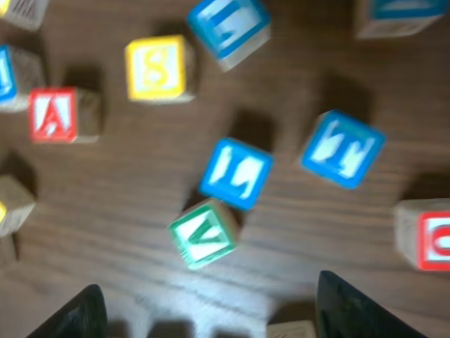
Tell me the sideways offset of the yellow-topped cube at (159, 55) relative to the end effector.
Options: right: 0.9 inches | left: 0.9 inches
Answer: left: 0.9 inches
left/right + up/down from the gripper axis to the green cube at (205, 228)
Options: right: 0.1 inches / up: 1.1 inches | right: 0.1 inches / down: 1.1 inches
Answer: right: 0.1 inches / down: 1.1 inches
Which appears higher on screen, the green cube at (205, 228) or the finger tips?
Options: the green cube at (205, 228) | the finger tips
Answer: the green cube at (205, 228)
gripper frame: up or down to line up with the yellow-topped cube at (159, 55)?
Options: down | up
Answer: up
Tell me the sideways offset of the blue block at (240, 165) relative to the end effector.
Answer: right: 0.8 inches
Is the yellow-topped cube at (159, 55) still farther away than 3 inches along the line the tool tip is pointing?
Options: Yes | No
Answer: Yes
